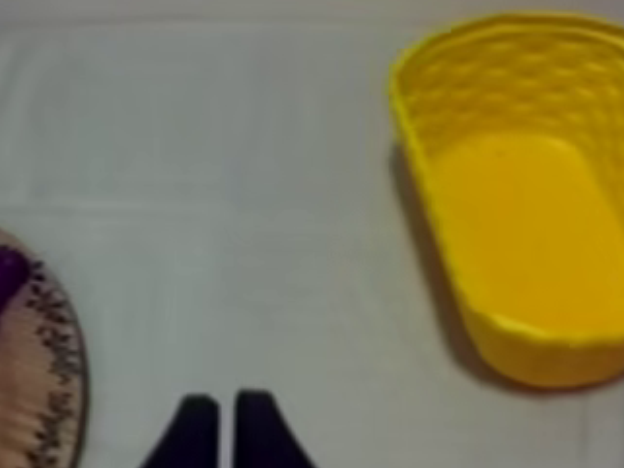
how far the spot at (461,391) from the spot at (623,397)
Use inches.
4.0 inches
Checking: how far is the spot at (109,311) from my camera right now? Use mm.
467 millimetres
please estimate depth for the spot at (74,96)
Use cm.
57.3 centimetres
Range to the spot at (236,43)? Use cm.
59.5 centimetres
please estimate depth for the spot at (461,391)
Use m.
0.430 metres
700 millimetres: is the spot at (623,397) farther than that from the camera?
no
